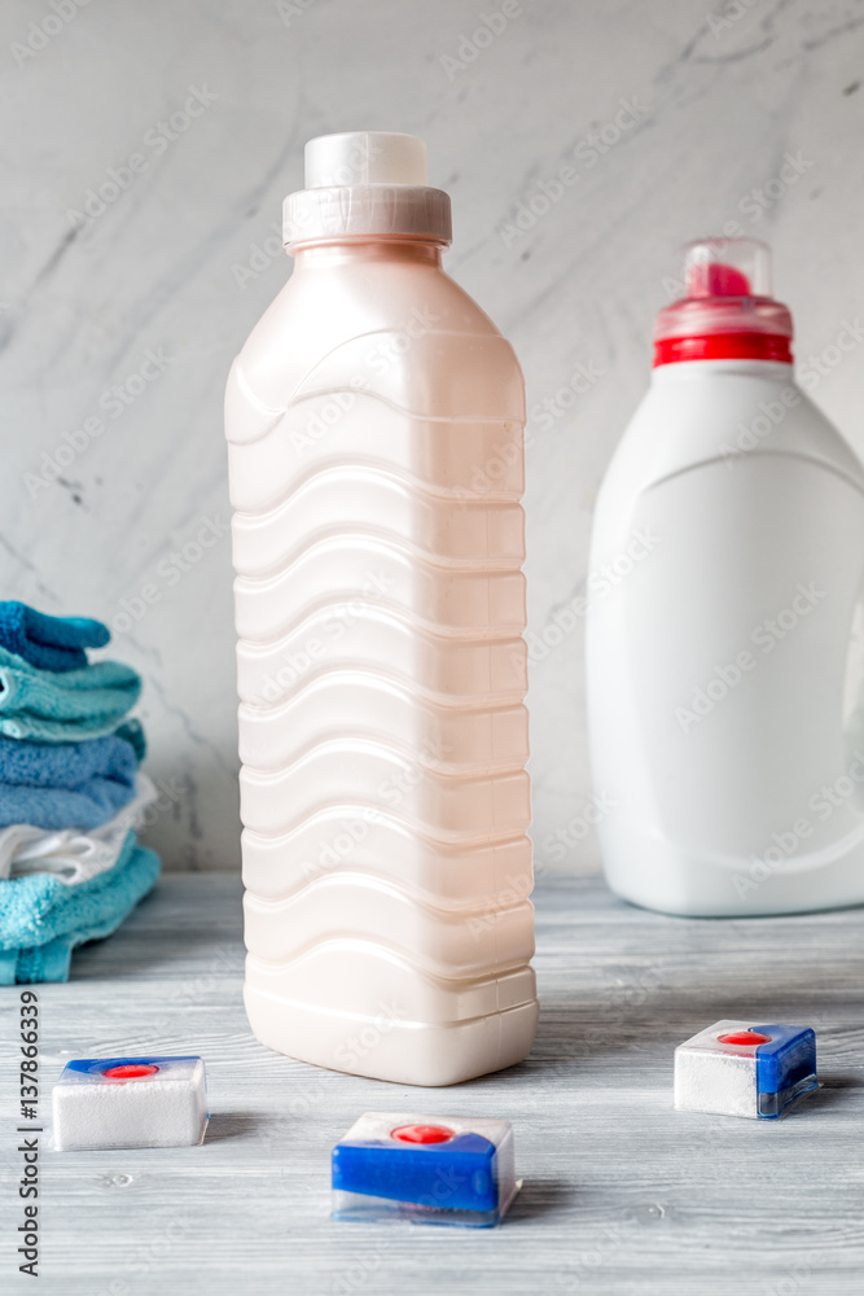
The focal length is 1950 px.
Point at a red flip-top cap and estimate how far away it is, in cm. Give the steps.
Position in the image: (724, 307)
Edge pixels: (656, 366), (770, 252)
Size in pixels = sqrt((770 - 656)^2 + (366 - 252)^2) = 161 px
Physical size ≈ 5.6 cm
Distance from the camera = focal length * physical size / size in pixels = 1950 * 5.6 / 161 = 67.8 cm
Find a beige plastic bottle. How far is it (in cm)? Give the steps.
Position in the image: (381, 639)
Edge pixels: (362, 134), (394, 1080)
Size in pixels = sqrt((394 - 362)^2 + (1080 - 134)^2) = 947 px
Physical size ≈ 25.1 cm
Distance from the camera = focal length * physical size / size in pixels = 1950 * 25.1 / 947 = 51.7 cm
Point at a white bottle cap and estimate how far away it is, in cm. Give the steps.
Position in the image: (365, 192)
Edge pixels: (289, 193), (447, 195)
Size in pixels = sqrt((447 - 289)^2 + (195 - 193)^2) = 158 px
Physical size ≈ 4.2 cm
Distance from the camera = focal length * physical size / size in pixels = 1950 * 4.2 / 158 = 51.8 cm
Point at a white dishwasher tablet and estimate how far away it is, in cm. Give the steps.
Position in the image: (130, 1103)
Edge pixels: (53, 1110), (206, 1097)
Size in pixels = sqrt((206 - 53)^2 + (1110 - 1097)^2) = 154 px
Physical size ≈ 3.8 cm
Distance from the camera = focal length * physical size / size in pixels = 1950 * 3.8 / 154 = 48.1 cm
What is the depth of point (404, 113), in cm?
73.4
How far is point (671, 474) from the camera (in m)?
0.673
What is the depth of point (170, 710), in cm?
75.9
